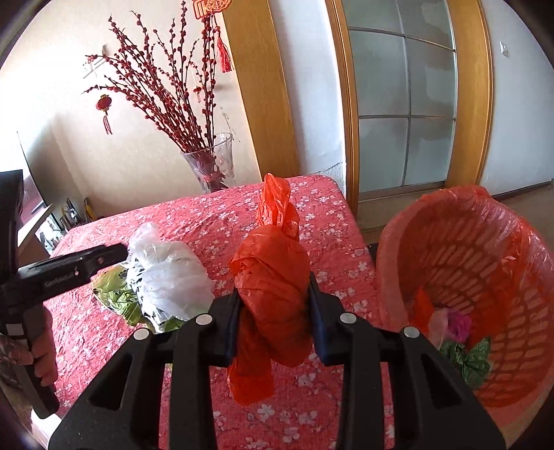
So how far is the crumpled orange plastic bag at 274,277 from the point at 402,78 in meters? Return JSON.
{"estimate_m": 1.319}
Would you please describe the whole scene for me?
A speckled red table holds a crumpled orange item and a crumpled white one with something green beneath it, while black gripper jaws reach in from the bottom. A round reddish-orange tub with a few colourful things inside stands on the right. Behind the table are a vase of tall red branches with hanging ornaments, pale walls, wooden trim and frosted glass panels.
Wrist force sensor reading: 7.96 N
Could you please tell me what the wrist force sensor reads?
7.96 N
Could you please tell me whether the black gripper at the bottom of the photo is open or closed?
It looks open.
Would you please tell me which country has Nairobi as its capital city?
Nairobi is the capital of Kenya.
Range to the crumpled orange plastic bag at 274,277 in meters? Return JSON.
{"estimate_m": 0.094}
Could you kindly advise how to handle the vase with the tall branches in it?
Gently, keeping it upright.
